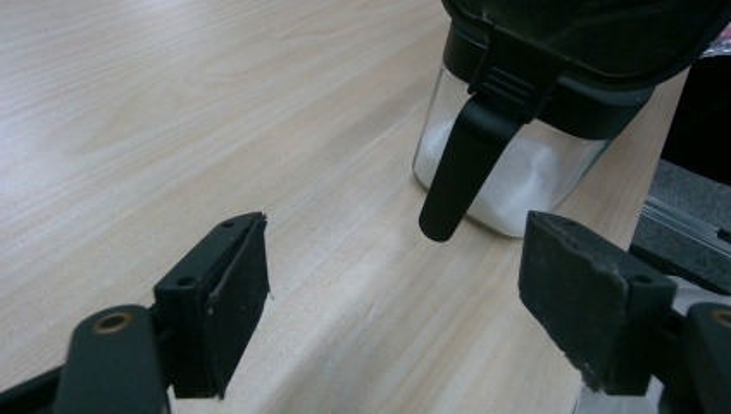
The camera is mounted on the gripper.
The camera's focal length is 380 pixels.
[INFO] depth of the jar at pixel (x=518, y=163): 6.2 inches.
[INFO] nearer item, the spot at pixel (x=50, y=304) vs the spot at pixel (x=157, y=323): The spot at pixel (x=157, y=323).
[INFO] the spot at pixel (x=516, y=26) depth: 4.4 inches.
